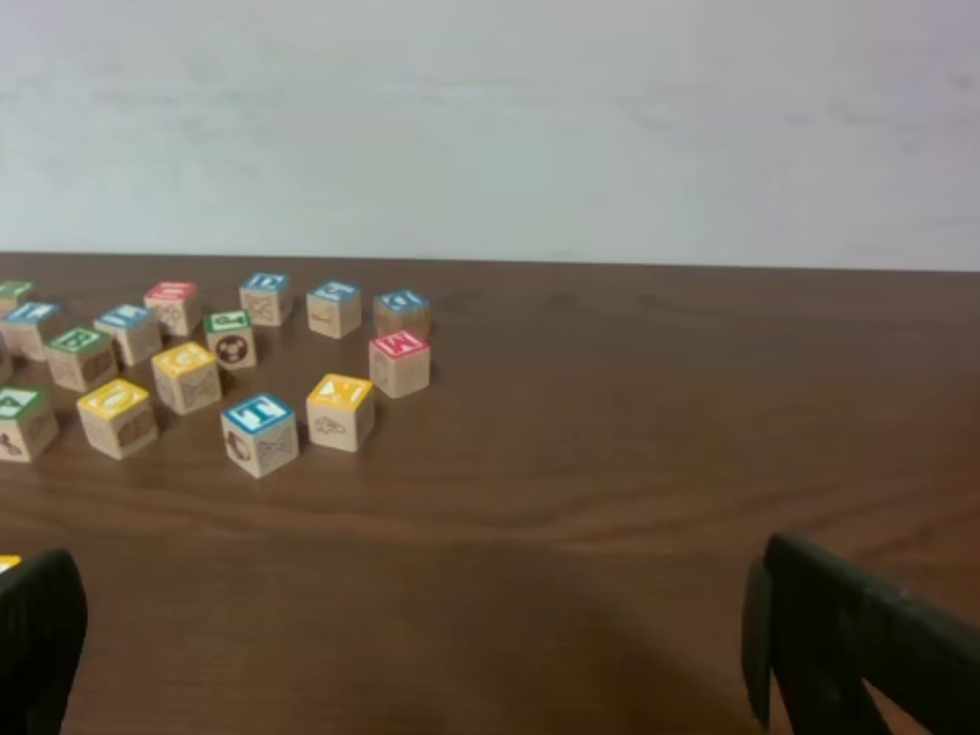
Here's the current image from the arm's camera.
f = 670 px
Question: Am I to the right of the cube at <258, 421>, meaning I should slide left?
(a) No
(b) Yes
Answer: b

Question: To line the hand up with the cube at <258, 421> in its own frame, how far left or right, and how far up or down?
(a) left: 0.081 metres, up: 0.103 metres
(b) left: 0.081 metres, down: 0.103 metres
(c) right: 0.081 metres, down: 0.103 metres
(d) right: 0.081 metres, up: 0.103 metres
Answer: b

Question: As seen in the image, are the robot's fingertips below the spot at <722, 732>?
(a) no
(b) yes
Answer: a

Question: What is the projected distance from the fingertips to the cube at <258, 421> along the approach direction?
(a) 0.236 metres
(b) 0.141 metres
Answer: a

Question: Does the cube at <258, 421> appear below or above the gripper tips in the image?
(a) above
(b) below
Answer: a

